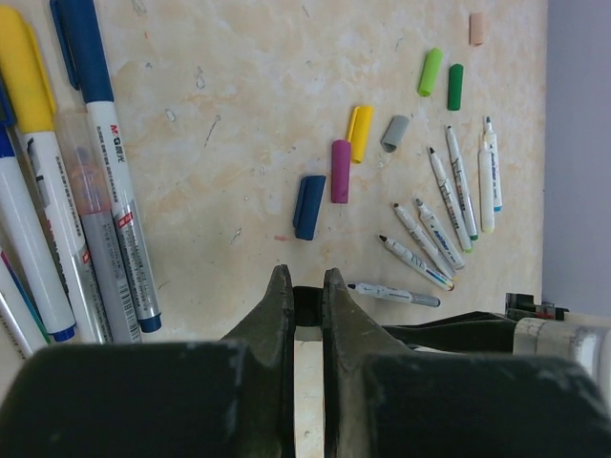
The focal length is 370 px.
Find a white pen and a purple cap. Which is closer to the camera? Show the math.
White pen: pixel (461, 178), depth ≈ 37.5 cm
Purple cap: pixel (340, 156), depth ≈ 24.6 cm
Compare the depths: 24.6 < 37.5
Closer to the camera: purple cap
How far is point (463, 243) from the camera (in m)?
0.39
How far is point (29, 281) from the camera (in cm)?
13.6
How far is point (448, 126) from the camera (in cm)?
35.7
